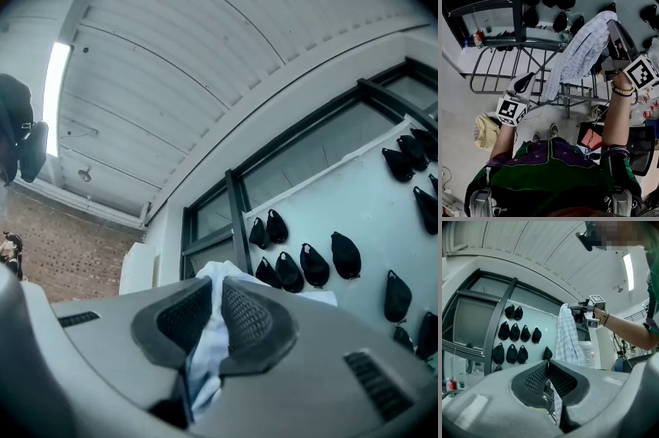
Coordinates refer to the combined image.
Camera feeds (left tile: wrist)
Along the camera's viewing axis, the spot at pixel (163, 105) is 99 cm out.
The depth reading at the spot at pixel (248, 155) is 127 cm.
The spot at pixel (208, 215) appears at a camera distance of 182 cm.
